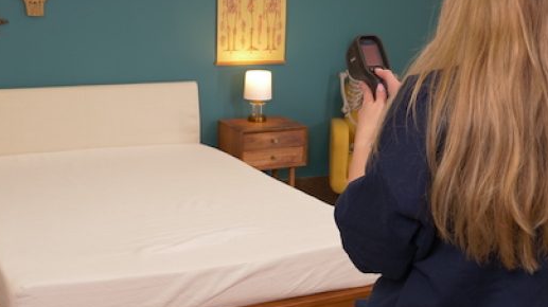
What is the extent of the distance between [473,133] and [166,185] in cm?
260

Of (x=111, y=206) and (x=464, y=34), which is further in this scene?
(x=111, y=206)

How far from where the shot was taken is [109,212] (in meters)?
3.00

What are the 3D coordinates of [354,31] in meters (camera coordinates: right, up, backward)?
(0.55, 0.84, -5.10)

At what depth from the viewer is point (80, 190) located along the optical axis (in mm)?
3315

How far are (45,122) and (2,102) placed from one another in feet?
0.83

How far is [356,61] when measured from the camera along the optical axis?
65.2 inches

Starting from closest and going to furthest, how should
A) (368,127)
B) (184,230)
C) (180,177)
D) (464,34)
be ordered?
(464,34) → (368,127) → (184,230) → (180,177)

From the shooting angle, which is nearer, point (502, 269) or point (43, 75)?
point (502, 269)

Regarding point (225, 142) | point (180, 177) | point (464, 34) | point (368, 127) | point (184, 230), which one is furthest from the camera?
point (225, 142)

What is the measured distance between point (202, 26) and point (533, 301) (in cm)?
369

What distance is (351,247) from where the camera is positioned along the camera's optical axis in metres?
1.16

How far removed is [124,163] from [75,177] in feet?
1.19

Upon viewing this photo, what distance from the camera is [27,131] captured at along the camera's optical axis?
398 cm

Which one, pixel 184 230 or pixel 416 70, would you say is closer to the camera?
pixel 416 70

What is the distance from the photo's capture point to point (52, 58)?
13.6ft

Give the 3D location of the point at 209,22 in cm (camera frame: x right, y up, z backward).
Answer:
(-40, 81, -457)

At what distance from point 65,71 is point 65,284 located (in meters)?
2.17

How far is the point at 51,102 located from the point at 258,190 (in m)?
1.38

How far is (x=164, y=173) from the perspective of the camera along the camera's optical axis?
369cm

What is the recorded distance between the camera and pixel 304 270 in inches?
107

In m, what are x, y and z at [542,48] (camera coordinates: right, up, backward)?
(0.34, 0.14, -0.97)

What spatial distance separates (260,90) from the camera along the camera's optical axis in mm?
4478
